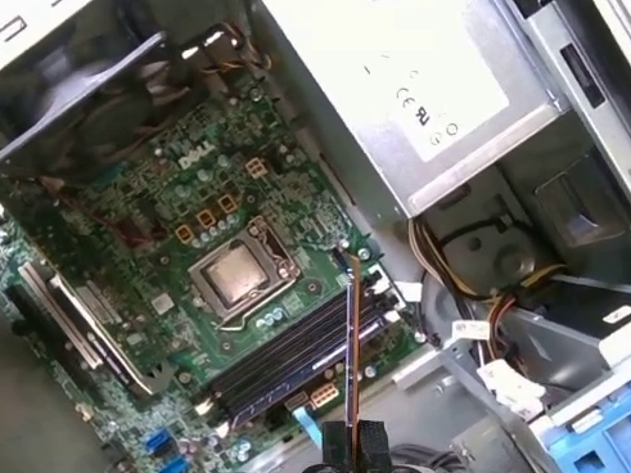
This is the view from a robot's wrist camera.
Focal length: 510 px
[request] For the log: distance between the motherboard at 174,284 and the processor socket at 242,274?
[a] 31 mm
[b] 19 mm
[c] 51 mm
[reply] [c] 51 mm
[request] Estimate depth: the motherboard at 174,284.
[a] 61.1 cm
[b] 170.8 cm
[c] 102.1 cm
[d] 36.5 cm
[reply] [d] 36.5 cm
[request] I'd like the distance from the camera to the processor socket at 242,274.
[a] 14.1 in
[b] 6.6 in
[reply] [a] 14.1 in
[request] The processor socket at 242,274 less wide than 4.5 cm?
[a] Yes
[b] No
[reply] [b] No
